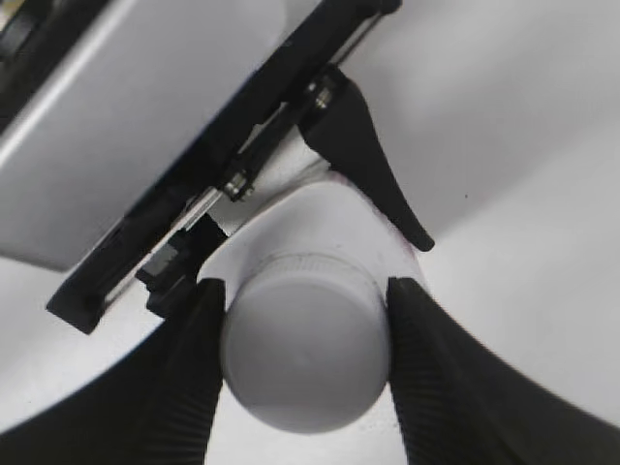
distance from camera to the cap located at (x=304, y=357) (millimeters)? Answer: Maybe 106 mm.
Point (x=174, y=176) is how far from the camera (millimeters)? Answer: Estimated at 128 mm.
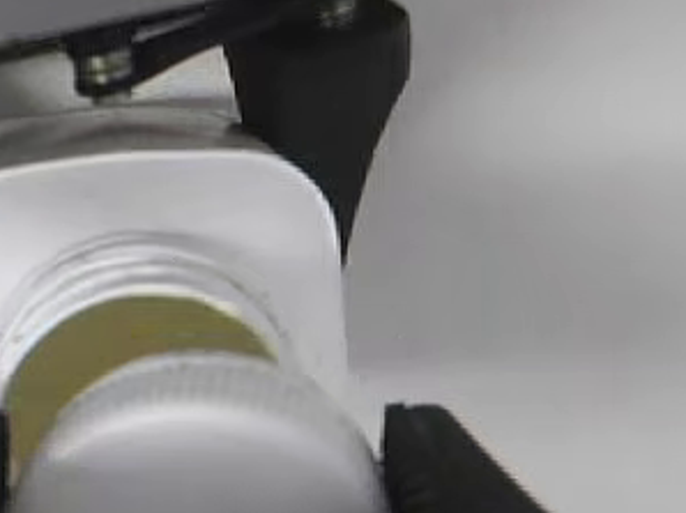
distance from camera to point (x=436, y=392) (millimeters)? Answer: Maybe 265 mm.
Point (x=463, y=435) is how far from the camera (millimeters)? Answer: Estimated at 112 mm.
